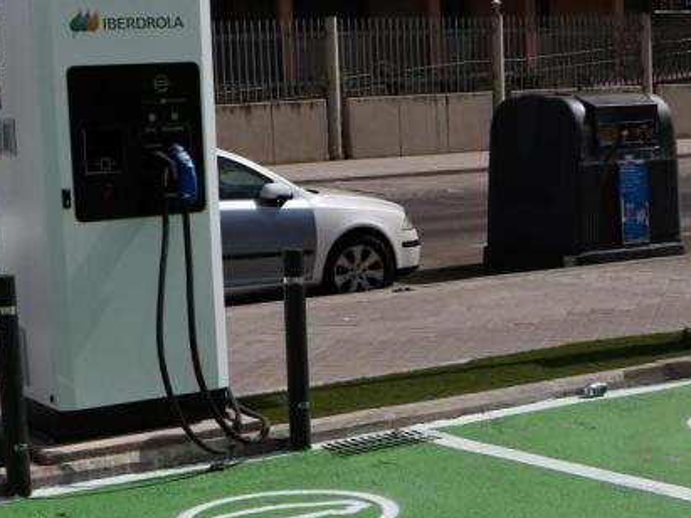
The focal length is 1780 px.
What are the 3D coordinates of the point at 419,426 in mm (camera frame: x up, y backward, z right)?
(-871, -9232, 383)

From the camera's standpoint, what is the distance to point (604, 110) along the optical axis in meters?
16.2

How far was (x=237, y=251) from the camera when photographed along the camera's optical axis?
1484cm

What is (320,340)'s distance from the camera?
12602mm

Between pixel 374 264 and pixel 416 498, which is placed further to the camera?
pixel 374 264

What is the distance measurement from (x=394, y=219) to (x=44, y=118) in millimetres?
7656

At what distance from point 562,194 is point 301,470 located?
27.2 feet

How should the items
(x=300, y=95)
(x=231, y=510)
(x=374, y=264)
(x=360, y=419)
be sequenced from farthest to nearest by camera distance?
(x=300, y=95) > (x=374, y=264) > (x=360, y=419) > (x=231, y=510)

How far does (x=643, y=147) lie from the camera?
16476mm

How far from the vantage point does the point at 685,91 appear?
41051mm

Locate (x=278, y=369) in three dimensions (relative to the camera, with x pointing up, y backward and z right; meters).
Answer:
(-0.71, -11.51, -0.43)

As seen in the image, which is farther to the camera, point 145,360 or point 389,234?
point 389,234

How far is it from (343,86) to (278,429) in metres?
26.7

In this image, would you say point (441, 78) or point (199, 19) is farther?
point (441, 78)

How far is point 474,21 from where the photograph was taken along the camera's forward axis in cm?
3749

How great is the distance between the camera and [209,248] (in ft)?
28.9

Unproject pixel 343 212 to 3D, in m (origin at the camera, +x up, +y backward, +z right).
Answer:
(0.40, -15.42, -0.01)

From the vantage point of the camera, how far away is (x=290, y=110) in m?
34.6

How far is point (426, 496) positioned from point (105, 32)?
2.63 m

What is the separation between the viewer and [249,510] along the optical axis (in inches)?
302

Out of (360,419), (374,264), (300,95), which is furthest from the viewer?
(300,95)

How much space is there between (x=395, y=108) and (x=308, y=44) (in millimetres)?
2430

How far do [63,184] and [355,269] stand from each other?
728 centimetres
